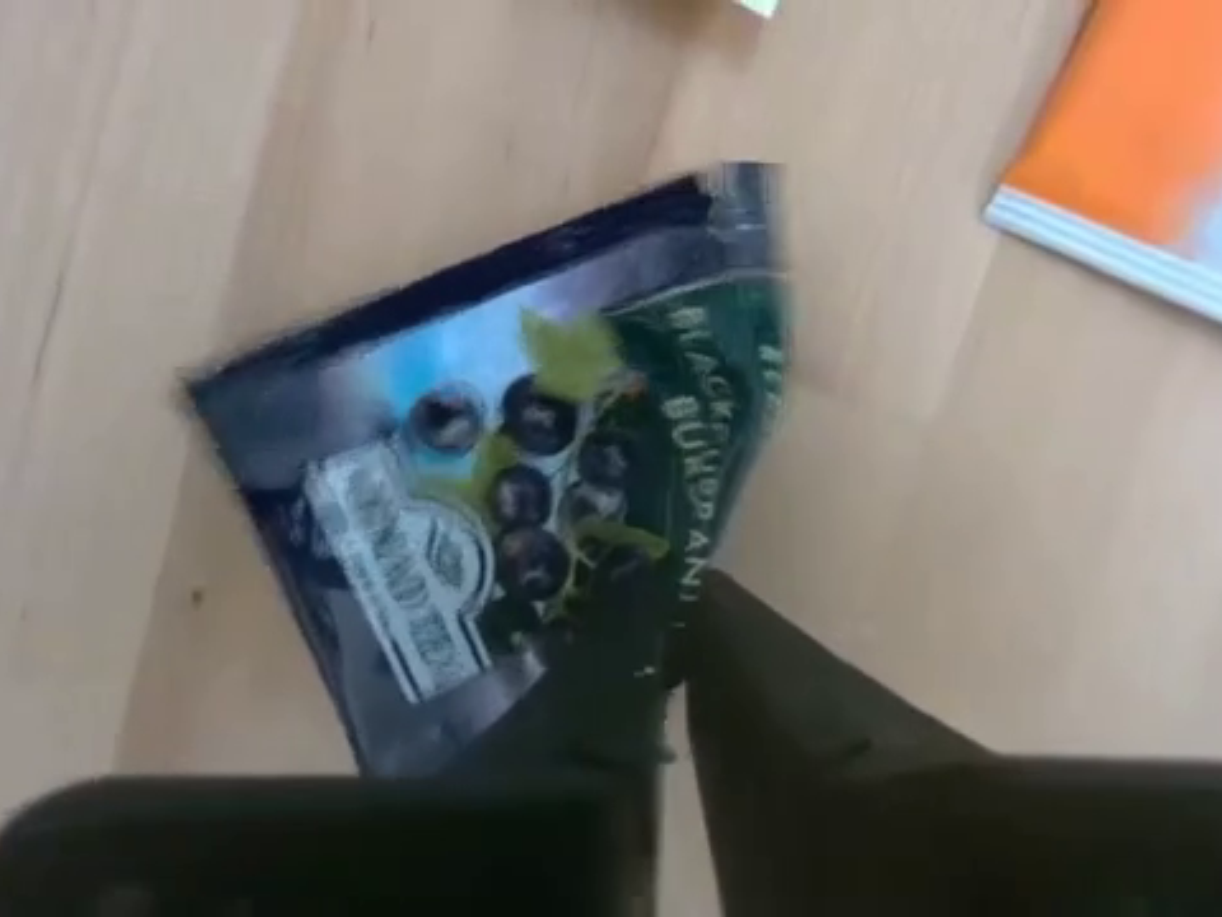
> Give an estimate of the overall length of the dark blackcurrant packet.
about 6.2 centimeters
